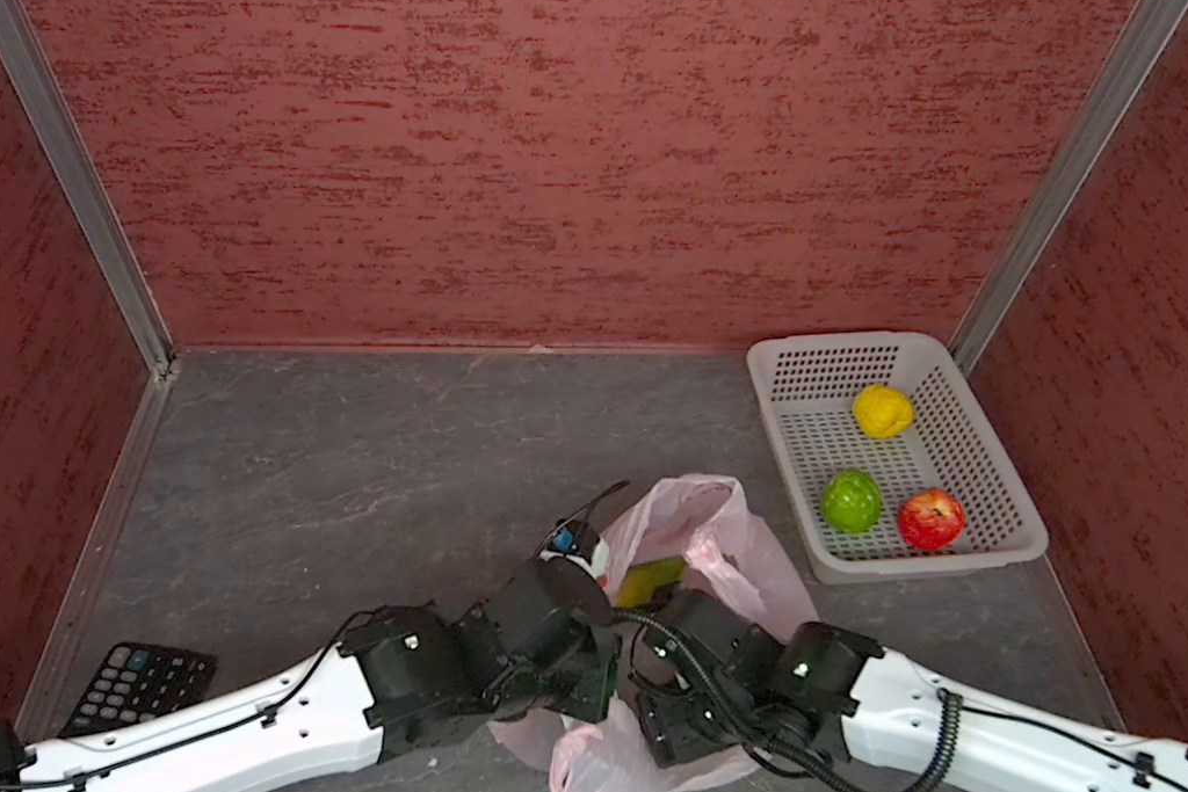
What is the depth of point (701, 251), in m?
1.13
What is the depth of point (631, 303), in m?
1.21
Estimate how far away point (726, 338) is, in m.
1.25
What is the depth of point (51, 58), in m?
0.93
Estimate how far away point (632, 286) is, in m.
1.18
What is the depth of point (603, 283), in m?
1.17
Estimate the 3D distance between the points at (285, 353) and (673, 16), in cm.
69.5
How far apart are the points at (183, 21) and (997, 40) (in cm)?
88.4
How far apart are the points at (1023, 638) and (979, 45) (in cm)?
66.6
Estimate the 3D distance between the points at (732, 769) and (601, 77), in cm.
73.4
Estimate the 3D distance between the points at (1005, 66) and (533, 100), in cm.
53.2
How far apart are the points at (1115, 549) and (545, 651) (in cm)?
78.4
